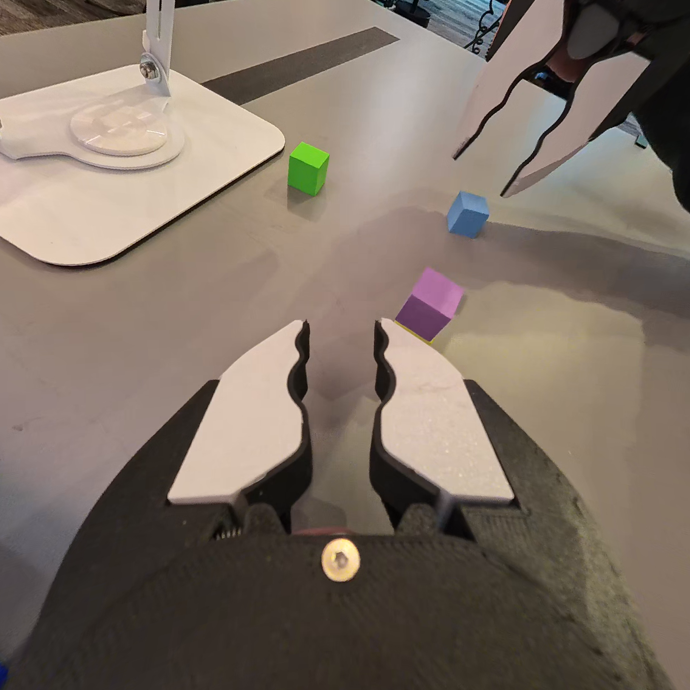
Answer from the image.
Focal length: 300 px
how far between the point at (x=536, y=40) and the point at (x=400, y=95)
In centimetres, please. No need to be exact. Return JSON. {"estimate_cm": 26}
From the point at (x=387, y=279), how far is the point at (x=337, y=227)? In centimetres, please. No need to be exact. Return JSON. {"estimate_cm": 6}
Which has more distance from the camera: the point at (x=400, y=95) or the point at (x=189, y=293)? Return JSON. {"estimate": "point at (x=400, y=95)"}
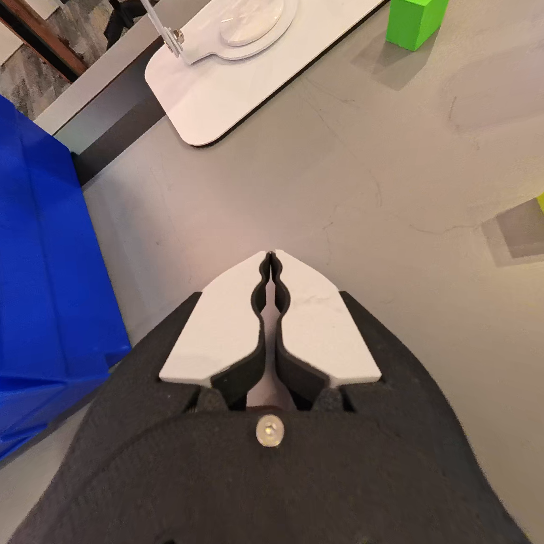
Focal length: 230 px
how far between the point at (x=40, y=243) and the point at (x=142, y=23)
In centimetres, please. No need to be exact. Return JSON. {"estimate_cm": 32}
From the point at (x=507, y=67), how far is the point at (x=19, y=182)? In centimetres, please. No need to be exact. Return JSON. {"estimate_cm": 34}
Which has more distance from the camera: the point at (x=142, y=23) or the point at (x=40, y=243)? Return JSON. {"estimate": "point at (x=142, y=23)"}
